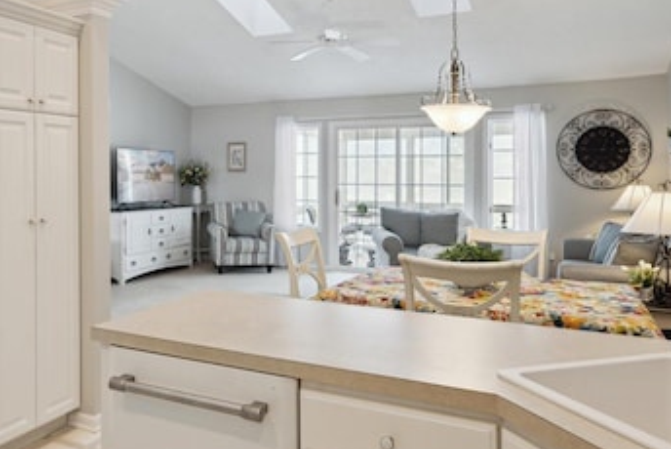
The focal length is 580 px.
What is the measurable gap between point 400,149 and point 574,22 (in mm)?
2673

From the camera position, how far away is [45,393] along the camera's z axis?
2.59 m

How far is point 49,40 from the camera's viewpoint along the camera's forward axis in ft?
8.19

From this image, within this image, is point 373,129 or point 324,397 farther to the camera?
point 373,129

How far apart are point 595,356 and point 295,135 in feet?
22.2

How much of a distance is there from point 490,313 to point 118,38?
17.7ft

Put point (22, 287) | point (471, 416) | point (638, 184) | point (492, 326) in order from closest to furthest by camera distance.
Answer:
point (471, 416) → point (492, 326) → point (22, 287) → point (638, 184)

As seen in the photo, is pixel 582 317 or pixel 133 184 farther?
pixel 133 184

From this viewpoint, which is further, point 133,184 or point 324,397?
point 133,184

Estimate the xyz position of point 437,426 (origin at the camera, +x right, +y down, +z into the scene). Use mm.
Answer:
(175, 362, 1130)

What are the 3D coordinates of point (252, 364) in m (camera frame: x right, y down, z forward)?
(-0.19, 0.30, 1.26)

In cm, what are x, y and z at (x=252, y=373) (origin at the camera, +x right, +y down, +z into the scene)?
(-19, 32, 127)

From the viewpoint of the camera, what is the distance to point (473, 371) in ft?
3.94

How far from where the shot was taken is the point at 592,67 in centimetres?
636

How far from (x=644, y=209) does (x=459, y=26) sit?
9.29ft

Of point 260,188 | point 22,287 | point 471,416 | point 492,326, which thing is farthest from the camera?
point 260,188

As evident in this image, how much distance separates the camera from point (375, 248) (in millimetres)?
7286

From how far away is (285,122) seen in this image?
777 cm

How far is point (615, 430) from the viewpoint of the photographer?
36.4 inches

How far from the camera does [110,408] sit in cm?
142

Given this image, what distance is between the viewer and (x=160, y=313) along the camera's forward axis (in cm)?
157

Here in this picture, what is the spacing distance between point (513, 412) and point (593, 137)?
632 cm

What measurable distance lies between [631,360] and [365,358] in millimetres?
509
